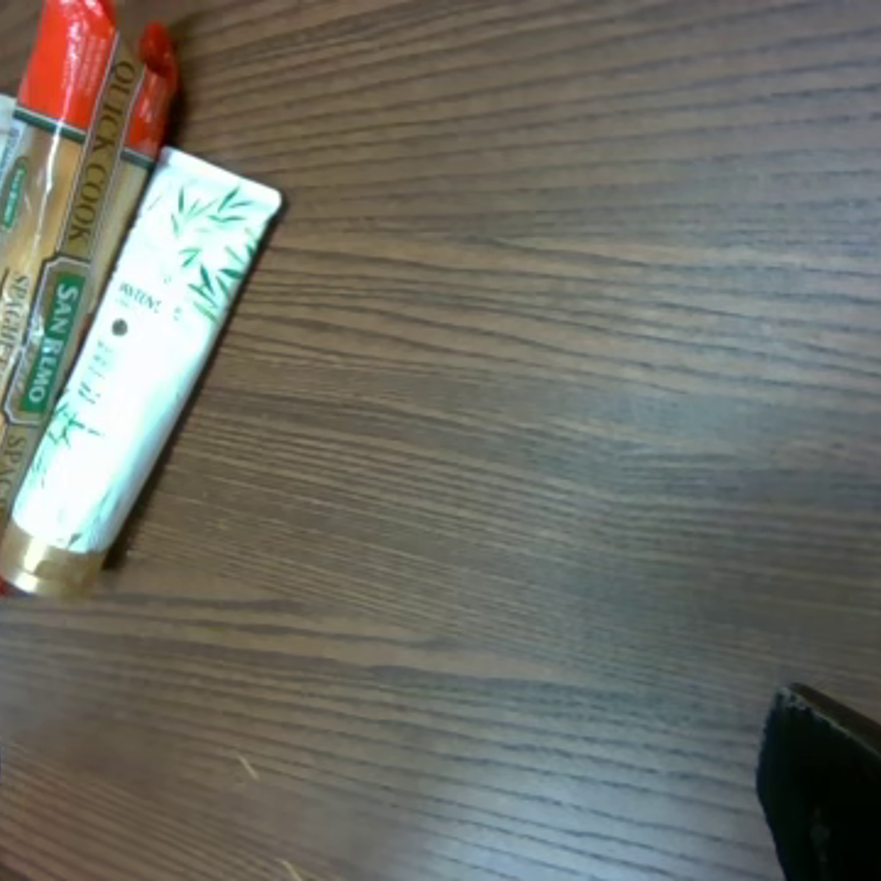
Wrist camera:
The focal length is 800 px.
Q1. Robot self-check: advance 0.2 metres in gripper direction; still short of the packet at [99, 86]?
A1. Yes.

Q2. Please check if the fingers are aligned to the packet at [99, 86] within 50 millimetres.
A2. No.

